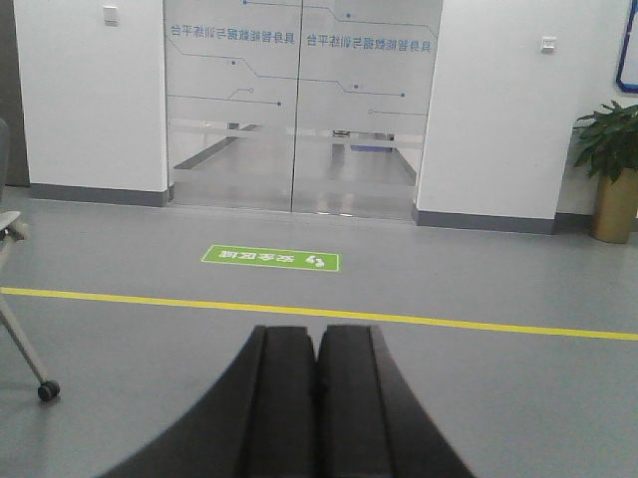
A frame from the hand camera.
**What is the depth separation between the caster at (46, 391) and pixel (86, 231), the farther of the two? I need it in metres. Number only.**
1.5

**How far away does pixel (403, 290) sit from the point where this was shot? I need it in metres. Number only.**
2.5

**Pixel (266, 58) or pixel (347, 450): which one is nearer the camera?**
pixel (347, 450)

